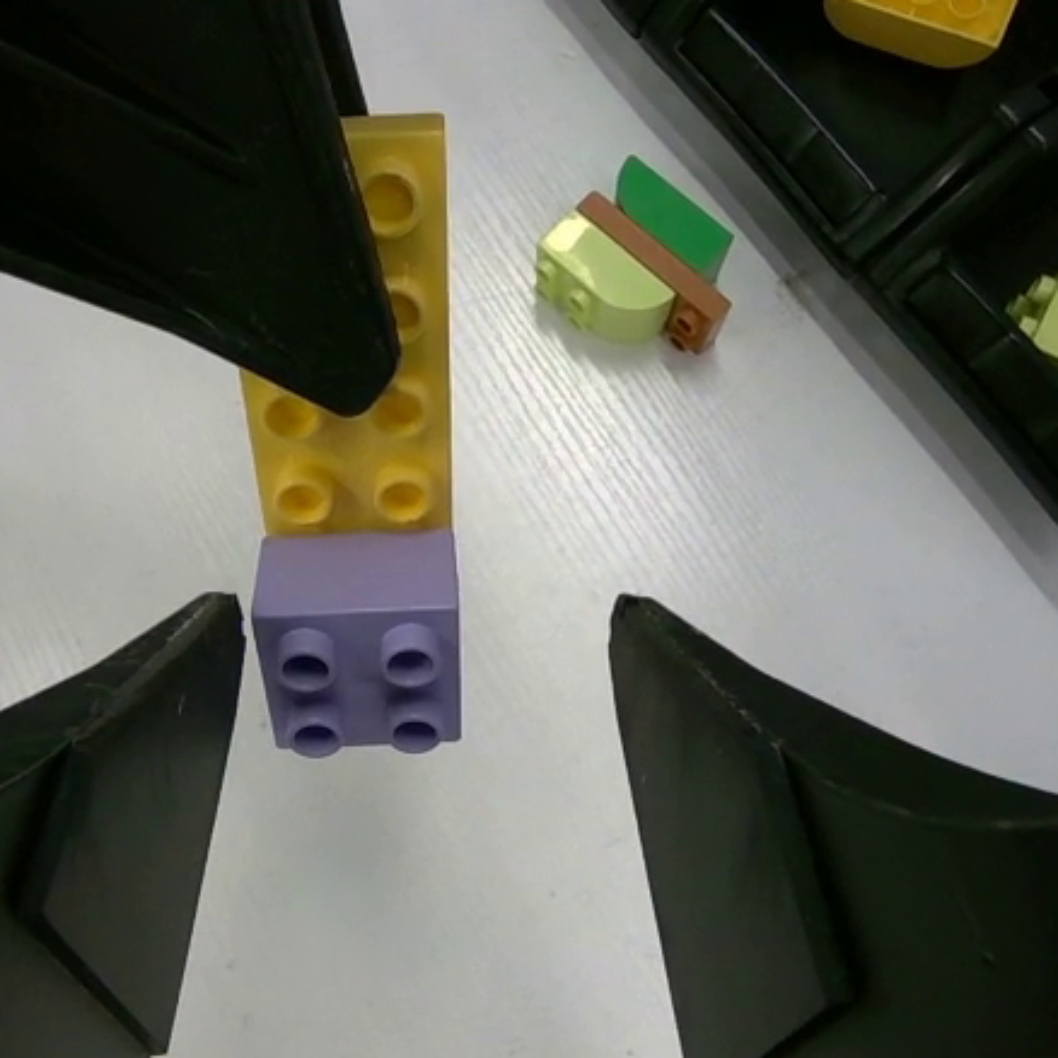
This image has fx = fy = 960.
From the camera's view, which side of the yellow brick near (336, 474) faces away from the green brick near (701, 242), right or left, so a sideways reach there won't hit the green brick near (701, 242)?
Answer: left
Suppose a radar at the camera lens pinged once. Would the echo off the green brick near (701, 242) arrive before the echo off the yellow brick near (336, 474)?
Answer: no
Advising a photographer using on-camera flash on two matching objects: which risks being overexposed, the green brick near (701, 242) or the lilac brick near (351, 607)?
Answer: the lilac brick
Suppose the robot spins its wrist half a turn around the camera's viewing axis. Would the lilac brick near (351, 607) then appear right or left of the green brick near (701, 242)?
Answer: right
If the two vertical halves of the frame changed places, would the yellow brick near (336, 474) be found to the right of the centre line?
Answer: yes
